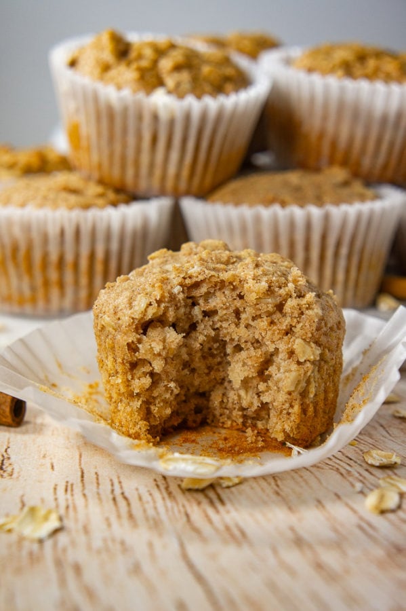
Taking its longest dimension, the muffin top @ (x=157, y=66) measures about 0.062 m.
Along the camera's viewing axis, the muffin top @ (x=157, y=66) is 0.379 m out.
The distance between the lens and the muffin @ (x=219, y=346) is 0.290 m.
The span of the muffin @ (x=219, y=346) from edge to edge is 0.064 m.
